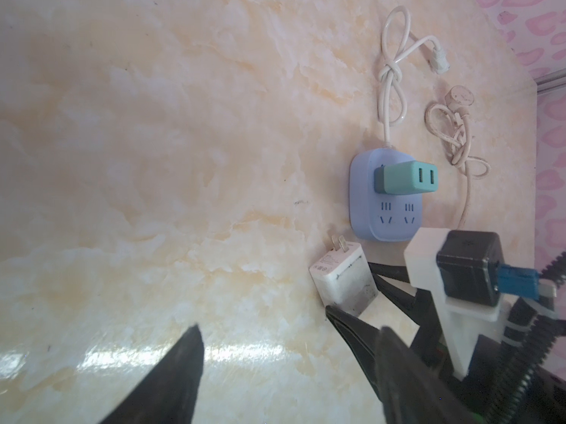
Measured against the claw, the white plug @ [343, 281] lies right.
The lavender power strip @ [387, 201] lies at roughly 28.0 centimeters from the camera.
The approach-axis offset between the TCP and the teal plug @ [406, 180] is 15.7 centimeters.
With the gripper as reference, the teal plug @ [406, 180] sits to the right.
To grasp the lavender power strip @ [387, 201], the jaws have to slide right.
